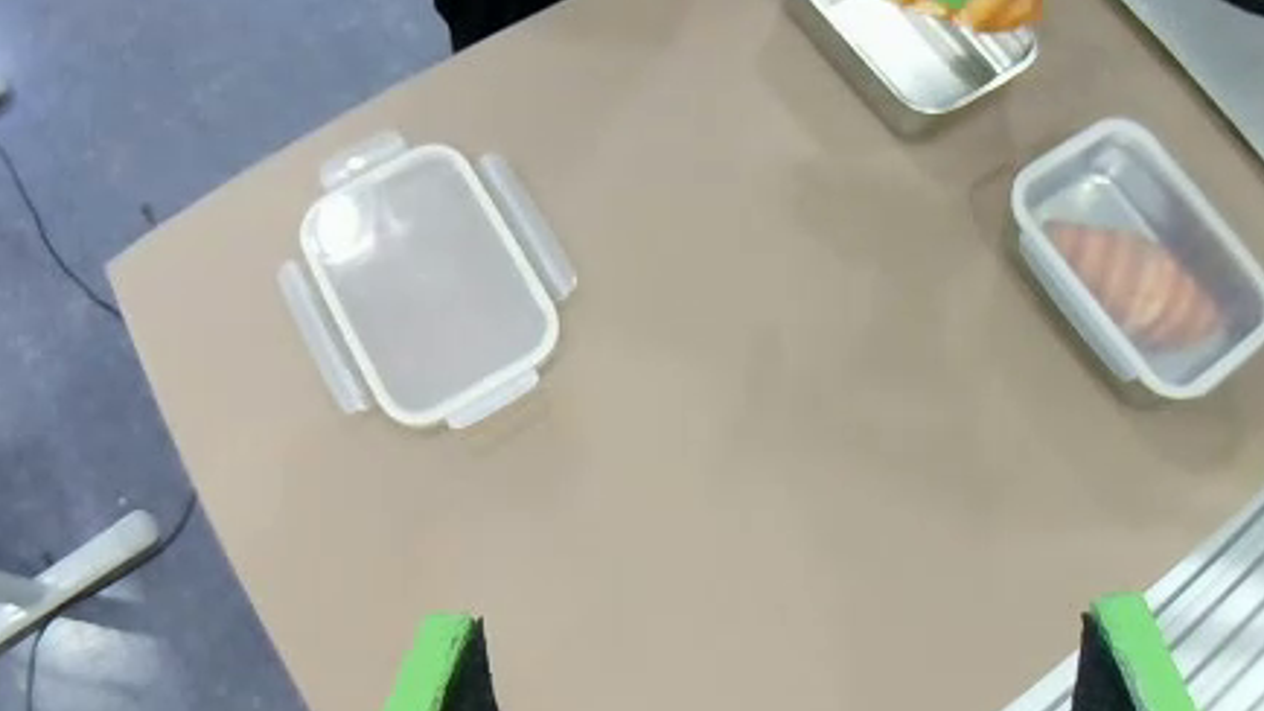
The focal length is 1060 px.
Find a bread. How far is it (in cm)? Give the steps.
Location: (1140, 281)
Endpoints: (1080, 224), (1198, 342)
Size in pixels = sqrt((1198 - 1080)^2 + (342 - 224)^2) = 167 px
True size: about 12.0 cm
Distance = focal length * true size / size in pixels = 1060 * 12.0 / 167 = 76.2 cm
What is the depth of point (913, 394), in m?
0.694
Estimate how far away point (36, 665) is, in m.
1.340
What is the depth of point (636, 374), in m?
0.677
